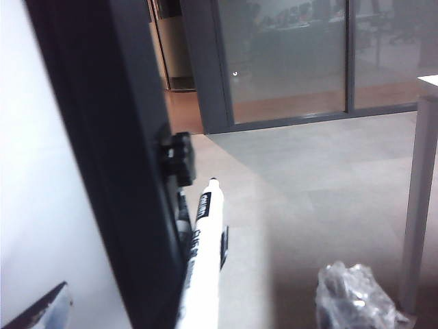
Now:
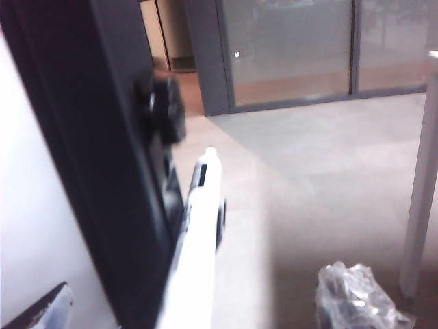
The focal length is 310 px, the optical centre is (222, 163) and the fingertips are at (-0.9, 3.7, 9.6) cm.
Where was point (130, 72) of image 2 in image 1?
[155, 129]
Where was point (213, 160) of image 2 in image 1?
[216, 191]
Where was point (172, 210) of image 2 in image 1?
[184, 233]
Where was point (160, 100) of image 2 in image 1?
[177, 151]
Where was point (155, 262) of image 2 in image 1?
[172, 278]
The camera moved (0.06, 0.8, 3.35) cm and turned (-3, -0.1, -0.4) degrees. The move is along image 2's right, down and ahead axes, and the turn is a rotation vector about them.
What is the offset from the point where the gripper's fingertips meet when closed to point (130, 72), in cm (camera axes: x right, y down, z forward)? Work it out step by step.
Same point in image 1: (155, 129)
Lens distortion: small
With the camera's turn undone = (155, 129) rotated by (3, 0.1, 0.4) degrees = (155, 112)
Disparity in y = 112 − 72 = 40 px
Pixels from centre = 112 − 163 = -51 px
Depth = (focal length × move down − pixels from centre × move ahead) / disparity = (310 × 0.8 − (-51) × 3.35) / 40 = (248 − (-170.85)) / 40 = 418.85 / 40 = 10.5 cm
Right of the camera = (x − centre x) × depth / focal length = (130 − 222) × 10.5 / 310 = -3.1 cm
Down from the camera = (y − centre y) × depth / focal length = (72 − 163) × 10.5 / 310 = -3.1 cm
Offset = (right, down, depth) − fingertips = (-3.1, -3.1, 10.5) − (-0.9, 3.7, 9.6) = (-2.2, -6.8, 0.9) cm
Would closing now pinch that exact spot? no
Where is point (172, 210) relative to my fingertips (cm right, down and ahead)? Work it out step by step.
Same point in image 1: (184, 233)
Lens distortion: small, but the point shifts too little to triangulate reliably
Estimated depth ≈ 12.6 cm
Right of the camera = (x − centre x) × depth / focal length = (172 − 222) × 12.6 / 310 = -2.0 cm
Down from the camera = (y − centre y) × depth / focal length = (210 − 163) × 12.6 / 310 = 1.9 cm
Offset = (right, down, depth) − fingertips = (-2.0, 1.9, 12.6) − (-0.9, 3.7, 9.6) = (-1.1, -1.8, 3.0) cm
Would closing now pinch that exact spot? no
